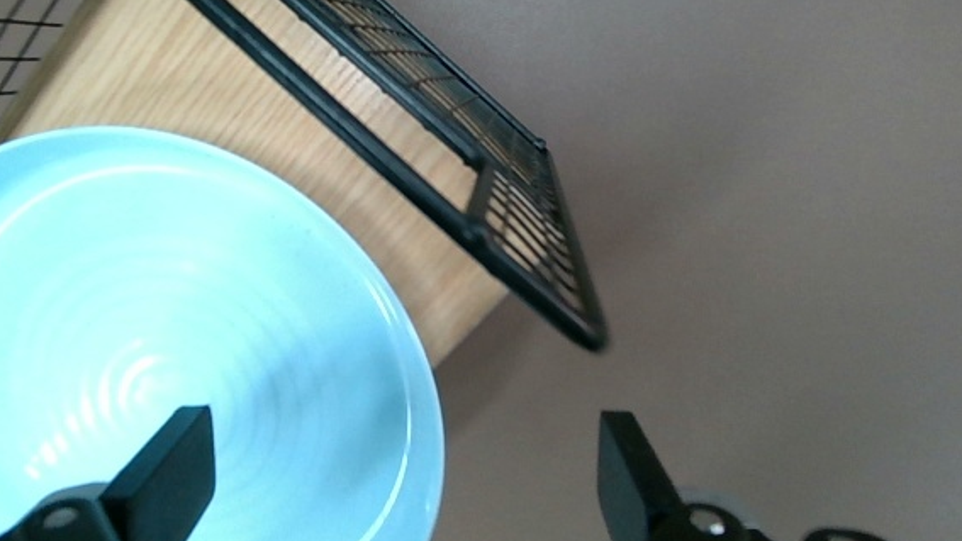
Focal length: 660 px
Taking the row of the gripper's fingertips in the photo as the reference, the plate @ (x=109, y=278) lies above it.
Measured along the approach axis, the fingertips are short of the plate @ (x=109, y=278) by 33 millimeters.
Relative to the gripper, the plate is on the left.
